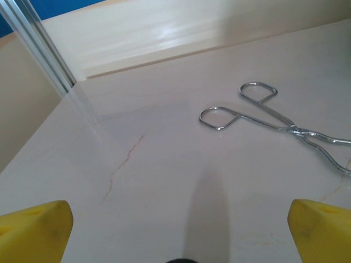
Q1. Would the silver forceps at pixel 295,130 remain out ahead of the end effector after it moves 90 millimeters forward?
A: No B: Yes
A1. B

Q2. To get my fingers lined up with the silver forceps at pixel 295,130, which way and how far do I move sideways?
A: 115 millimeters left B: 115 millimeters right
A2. B

